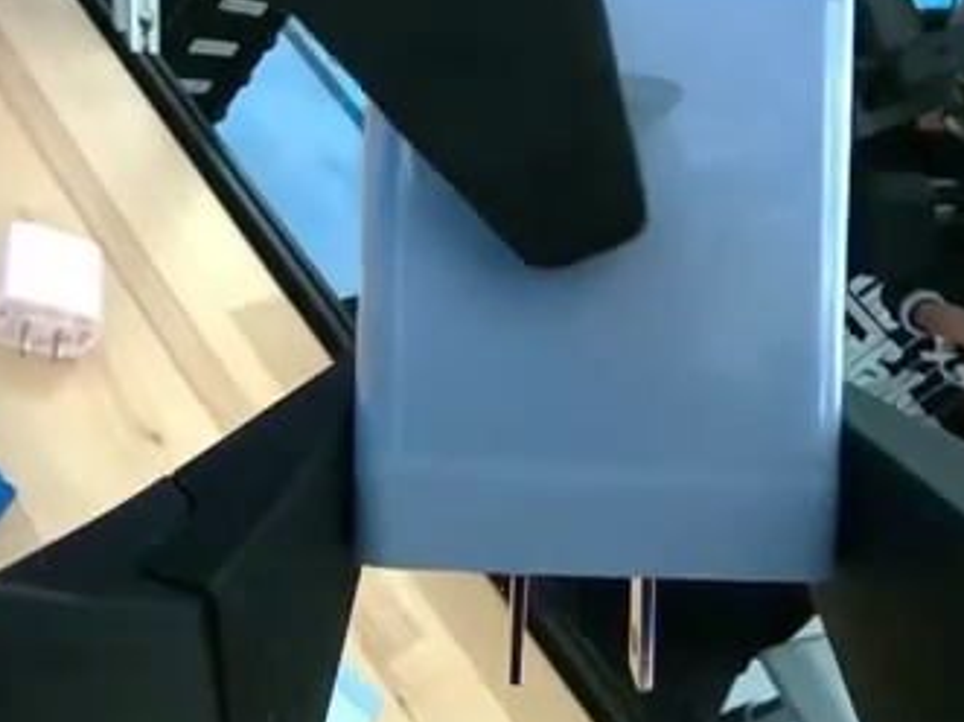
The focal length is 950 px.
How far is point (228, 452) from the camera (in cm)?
7.9
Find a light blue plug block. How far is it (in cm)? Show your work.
Position in the image: (598, 409)
Edges: (364, 268), (844, 283)
Apparent size = √((844 - 364)² + (283 - 268)²) = 480 px
Physical size ≈ 4.3 cm
Distance from the camera = focal length × physical size / apparent size = 950 × 4.3 / 480 = 8.5 cm
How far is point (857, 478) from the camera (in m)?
0.085
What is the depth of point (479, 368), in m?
0.084
